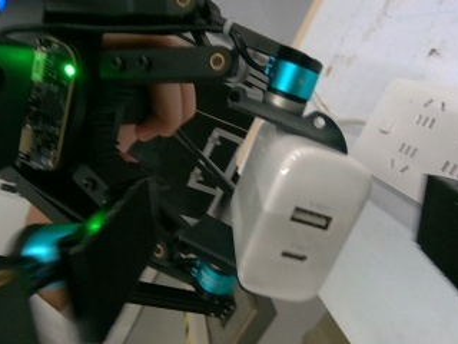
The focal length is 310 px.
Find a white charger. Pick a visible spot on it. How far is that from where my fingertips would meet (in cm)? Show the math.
Where the fingertips would meet: pixel (277, 189), depth ≈ 11.2 cm
White charger: pixel (301, 195), depth ≈ 7.1 cm
Forward = object depth − fingertip depth = 7.1 − 11.2 = -4.1 cm
Right of the fingertips ≈ 0.2 cm
Down from the fingertips ≈ -0.1 cm
Straight-line distance = √(forward² + right² + down²) = √((-4.1)² + 0.2² + (-0.1)²) = 4.1 cm
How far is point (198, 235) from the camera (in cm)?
9.7
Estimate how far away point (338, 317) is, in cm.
28.4
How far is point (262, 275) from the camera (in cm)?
7.8
